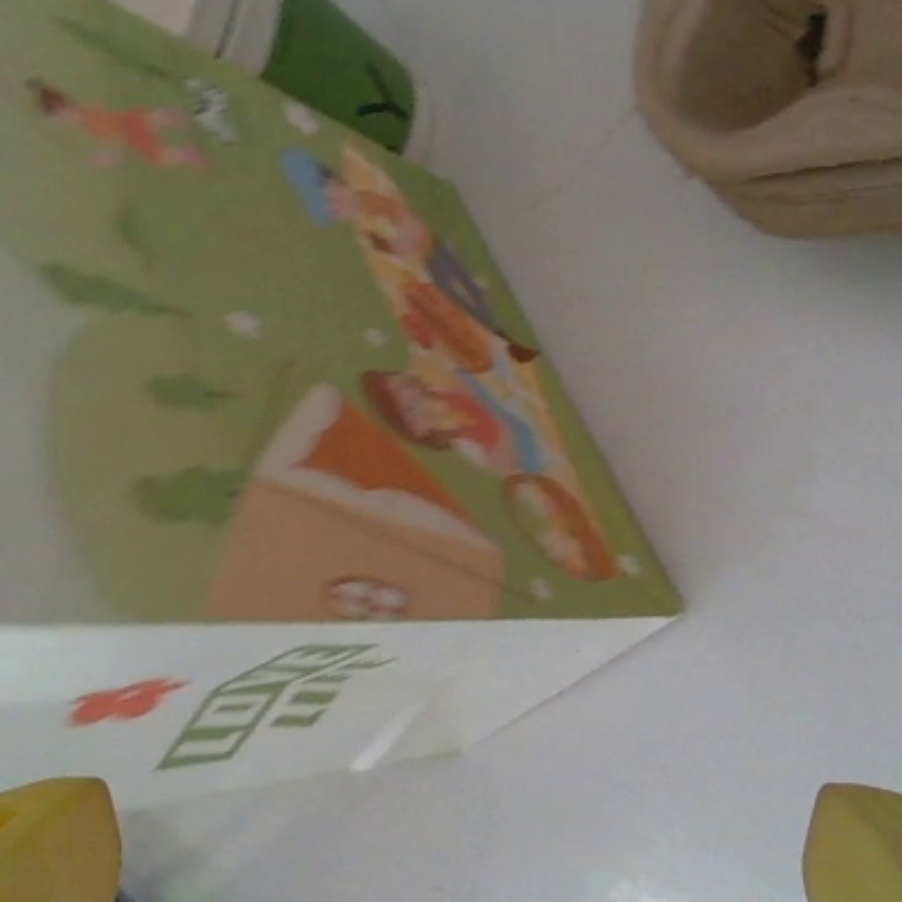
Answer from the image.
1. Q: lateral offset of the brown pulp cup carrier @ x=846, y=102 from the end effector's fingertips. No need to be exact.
Something like 8 cm to the right.
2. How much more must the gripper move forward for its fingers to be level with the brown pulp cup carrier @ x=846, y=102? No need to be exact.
Around 13 cm forward.
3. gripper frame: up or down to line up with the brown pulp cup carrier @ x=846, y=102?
It's up in the gripper's frame.
